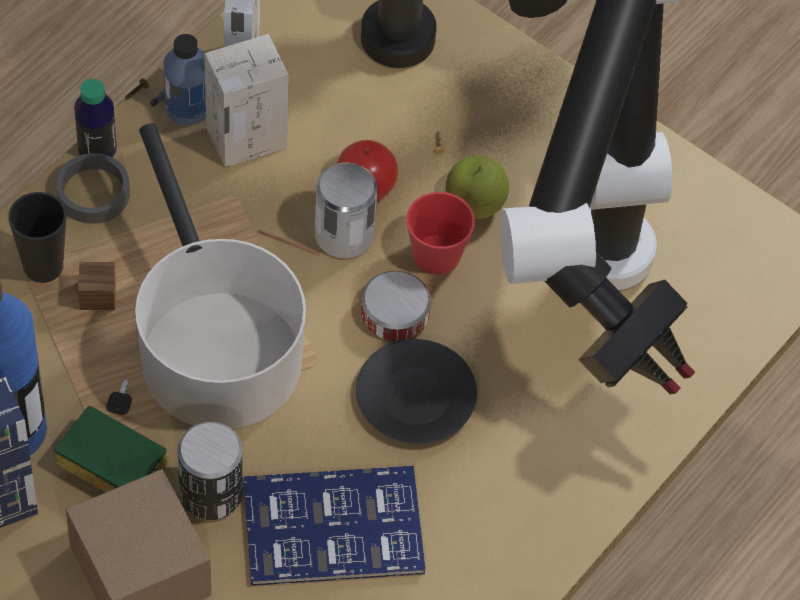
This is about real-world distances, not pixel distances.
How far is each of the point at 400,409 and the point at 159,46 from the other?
1.62 metres

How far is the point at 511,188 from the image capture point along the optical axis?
337.5 centimetres

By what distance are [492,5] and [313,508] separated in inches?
71.36

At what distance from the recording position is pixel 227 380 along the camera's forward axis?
3.07m

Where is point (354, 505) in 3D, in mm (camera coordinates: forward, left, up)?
(3107, 53, -241)

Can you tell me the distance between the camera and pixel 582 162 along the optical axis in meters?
2.94

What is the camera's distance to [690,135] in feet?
15.06

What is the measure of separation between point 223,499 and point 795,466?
1.45 metres

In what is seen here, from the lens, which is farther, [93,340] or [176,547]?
[93,340]

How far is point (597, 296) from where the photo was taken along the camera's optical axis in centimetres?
294.7

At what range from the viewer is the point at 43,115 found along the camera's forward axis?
454.7cm

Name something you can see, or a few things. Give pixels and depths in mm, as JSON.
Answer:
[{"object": "can", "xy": [395, 305], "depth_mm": 3231}]

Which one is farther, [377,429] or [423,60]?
[423,60]

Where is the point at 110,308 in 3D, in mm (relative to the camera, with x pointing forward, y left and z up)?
(3245, 354, -10)

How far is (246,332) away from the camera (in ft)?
10.61

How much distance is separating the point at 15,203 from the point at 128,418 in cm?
29.3

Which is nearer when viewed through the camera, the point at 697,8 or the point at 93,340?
the point at 93,340

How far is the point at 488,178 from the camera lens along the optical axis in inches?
129.68
